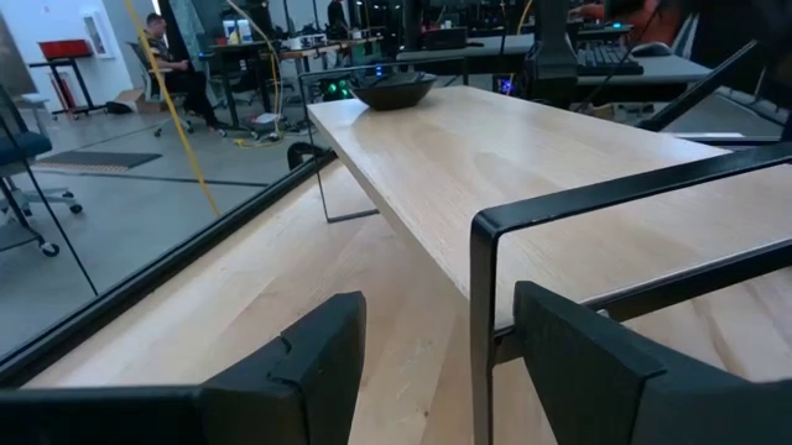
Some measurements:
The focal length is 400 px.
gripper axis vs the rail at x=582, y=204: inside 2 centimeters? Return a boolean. False
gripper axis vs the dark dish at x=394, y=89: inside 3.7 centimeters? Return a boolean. False
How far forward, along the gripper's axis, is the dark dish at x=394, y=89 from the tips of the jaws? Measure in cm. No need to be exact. 31
